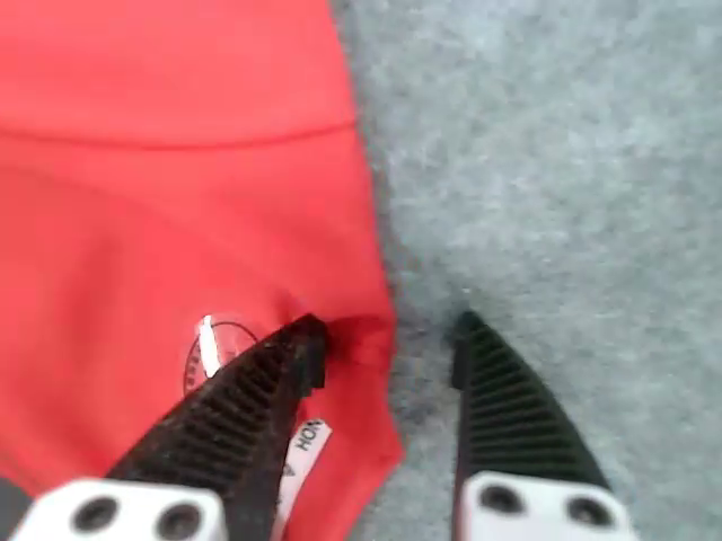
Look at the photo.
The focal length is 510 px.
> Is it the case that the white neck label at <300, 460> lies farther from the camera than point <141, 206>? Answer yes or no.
Yes.
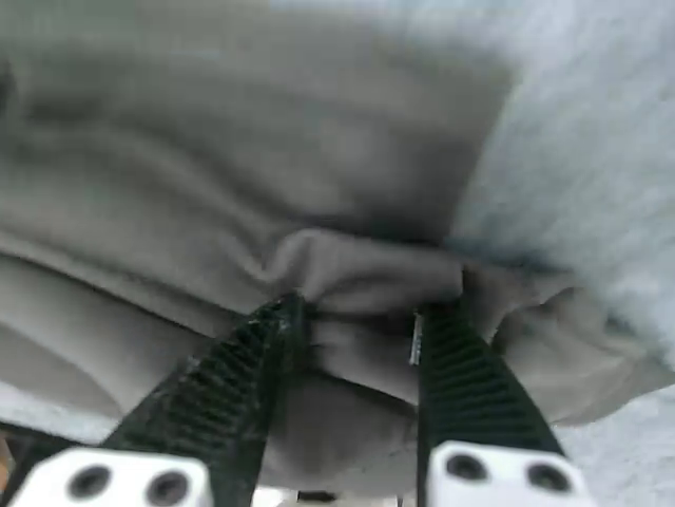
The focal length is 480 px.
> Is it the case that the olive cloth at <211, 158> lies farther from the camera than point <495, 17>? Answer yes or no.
Yes.
